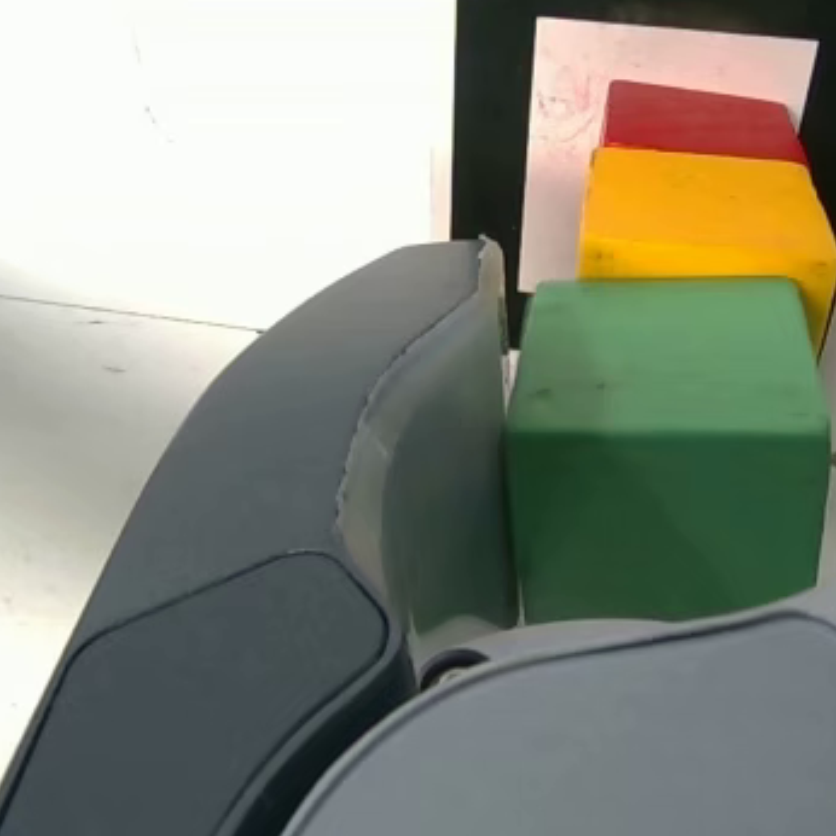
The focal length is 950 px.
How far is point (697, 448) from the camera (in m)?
0.11
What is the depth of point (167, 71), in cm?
22.8
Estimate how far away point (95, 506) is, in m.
0.32
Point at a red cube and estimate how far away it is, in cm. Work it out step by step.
Position in the image: (646, 117)
Endpoints: (604, 112), (796, 133)
Apparent span = sqrt((796 - 604)^2 + (133 - 112)^2) = 193 px
Physical span: about 3.9 cm
Distance = focal length * physical span / apparent span = 950 * 3.9 / 193 = 19.2 cm
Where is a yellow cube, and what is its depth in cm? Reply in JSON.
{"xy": [668, 216], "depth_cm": 15.4}
